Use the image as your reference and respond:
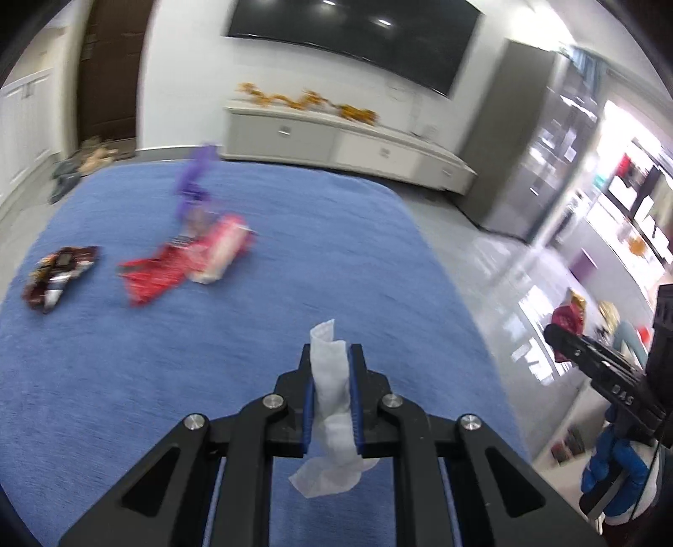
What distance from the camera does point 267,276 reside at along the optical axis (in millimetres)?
247

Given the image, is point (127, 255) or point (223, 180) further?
point (223, 180)

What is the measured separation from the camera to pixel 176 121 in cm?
113.4

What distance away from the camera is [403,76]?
1.241m

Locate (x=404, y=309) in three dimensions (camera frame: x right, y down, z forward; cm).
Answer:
(7.7, 2.7, 26.8)

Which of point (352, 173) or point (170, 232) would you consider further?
point (352, 173)

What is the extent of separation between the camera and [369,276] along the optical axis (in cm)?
28.7

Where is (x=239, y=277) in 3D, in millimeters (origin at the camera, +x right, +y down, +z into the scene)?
(-89, -5, 236)

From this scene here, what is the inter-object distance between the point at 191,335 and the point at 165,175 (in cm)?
29.9

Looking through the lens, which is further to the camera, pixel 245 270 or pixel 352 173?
pixel 352 173

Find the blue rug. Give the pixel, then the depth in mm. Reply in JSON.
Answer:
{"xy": [168, 378], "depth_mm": 153}

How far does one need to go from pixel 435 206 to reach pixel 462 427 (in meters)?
2.038

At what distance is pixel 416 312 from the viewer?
26.9 cm

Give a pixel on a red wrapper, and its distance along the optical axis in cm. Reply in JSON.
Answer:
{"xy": [155, 277], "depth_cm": 19.6}

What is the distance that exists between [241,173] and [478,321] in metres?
1.123

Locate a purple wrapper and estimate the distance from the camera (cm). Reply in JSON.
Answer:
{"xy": [194, 180], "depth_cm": 22.7}

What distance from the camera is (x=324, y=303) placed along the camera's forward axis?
244 mm

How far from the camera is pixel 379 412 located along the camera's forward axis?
73 mm

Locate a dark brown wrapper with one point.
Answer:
(56, 270)

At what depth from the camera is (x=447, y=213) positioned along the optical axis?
1.816 m

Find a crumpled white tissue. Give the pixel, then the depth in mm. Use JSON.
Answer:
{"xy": [332, 404], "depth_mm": 98}

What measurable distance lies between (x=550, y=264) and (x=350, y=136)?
8.402 ft
